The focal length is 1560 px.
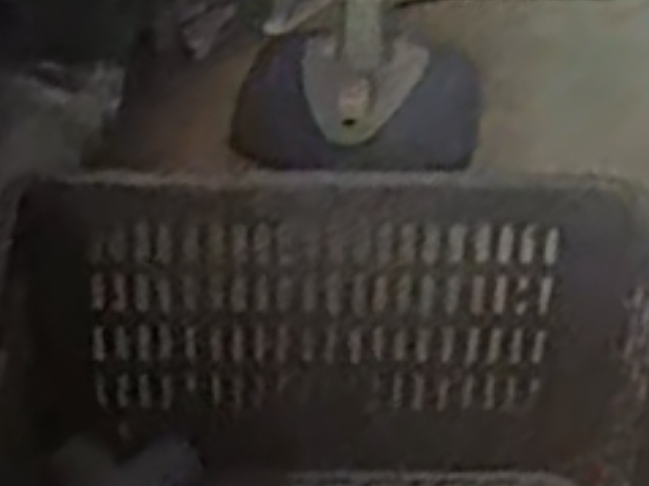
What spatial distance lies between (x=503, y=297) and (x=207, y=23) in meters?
0.841

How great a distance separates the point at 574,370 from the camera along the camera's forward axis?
3.966 feet

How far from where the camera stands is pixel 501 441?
125.2 centimetres

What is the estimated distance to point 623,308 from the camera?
1.131 m

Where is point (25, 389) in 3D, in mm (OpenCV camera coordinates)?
(-220, 108, 1155)

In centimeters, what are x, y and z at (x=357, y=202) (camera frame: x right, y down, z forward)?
(2.3, -2.9, 112.4)

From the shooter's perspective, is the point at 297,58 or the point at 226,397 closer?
the point at 226,397

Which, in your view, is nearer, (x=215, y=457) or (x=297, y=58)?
(x=215, y=457)

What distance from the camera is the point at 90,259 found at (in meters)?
1.127

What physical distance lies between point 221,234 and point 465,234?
0.581 feet

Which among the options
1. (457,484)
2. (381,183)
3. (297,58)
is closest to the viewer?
(381,183)

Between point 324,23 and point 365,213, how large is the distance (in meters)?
0.672

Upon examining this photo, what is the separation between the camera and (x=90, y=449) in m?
1.195

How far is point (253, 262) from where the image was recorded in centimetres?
115.4

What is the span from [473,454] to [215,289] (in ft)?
0.835

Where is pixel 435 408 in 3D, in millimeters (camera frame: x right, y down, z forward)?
(86, 128, 1229)

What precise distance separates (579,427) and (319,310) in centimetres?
23.4

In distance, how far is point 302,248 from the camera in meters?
1.146

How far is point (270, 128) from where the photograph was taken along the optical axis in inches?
68.46

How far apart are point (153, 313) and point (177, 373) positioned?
0.181ft

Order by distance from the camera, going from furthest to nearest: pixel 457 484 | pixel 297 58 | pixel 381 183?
pixel 297 58, pixel 457 484, pixel 381 183

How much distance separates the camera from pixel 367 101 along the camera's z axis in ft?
5.593

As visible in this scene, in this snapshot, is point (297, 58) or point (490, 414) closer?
point (490, 414)
